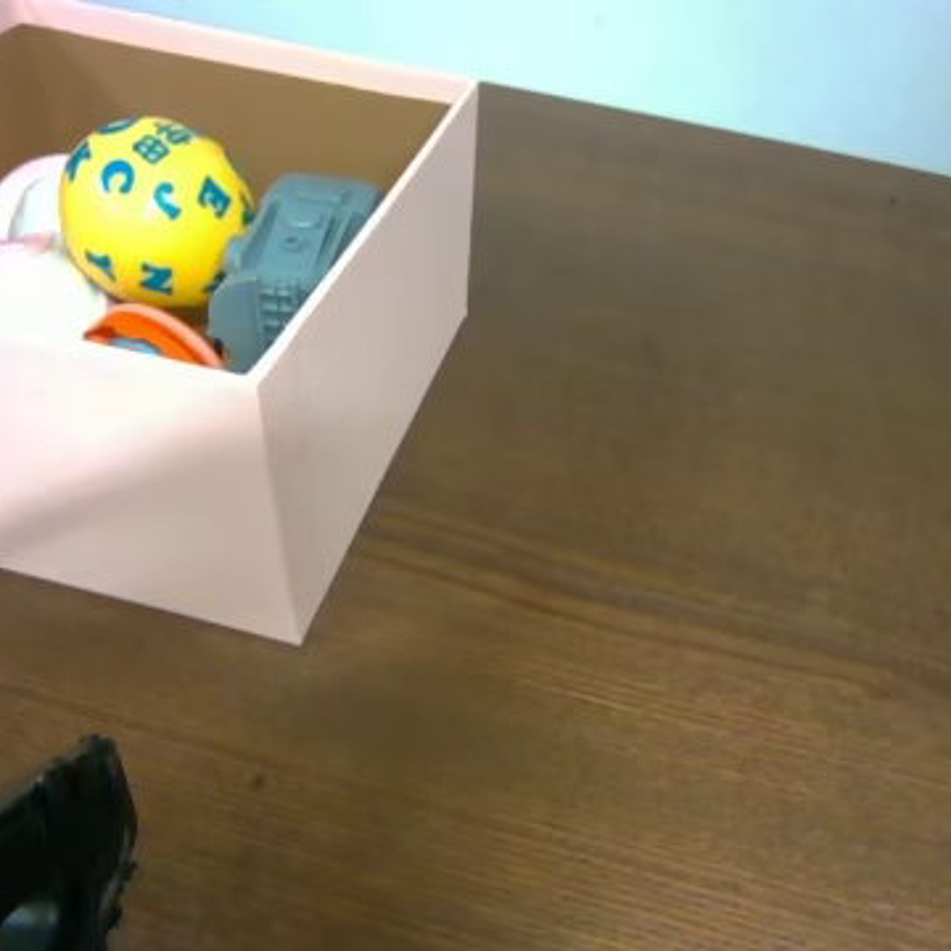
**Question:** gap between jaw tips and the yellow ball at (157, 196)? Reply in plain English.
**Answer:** The separation between the fingertips and the yellow ball at (157, 196) measures 0.261 meters.

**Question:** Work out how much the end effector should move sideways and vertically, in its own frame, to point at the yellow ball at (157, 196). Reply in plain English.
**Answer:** Aligning the claw with the yellow ball at (157, 196) in the gripper's frame takes 0.130 meters to the left and 0.037 meters up.

